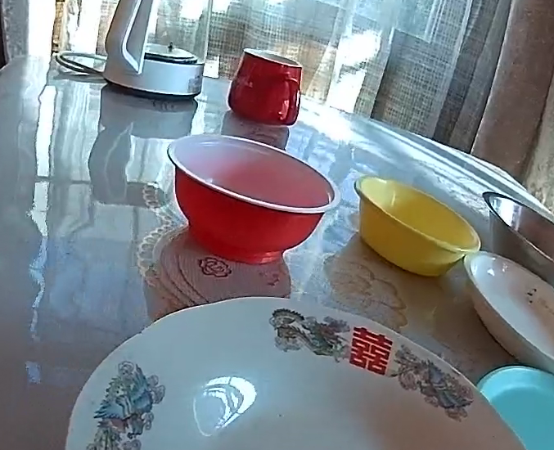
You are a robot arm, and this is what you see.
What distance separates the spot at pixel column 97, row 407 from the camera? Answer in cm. 14.2
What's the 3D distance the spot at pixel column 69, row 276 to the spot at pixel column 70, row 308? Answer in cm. 2.8
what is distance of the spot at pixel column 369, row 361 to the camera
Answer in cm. 22.7
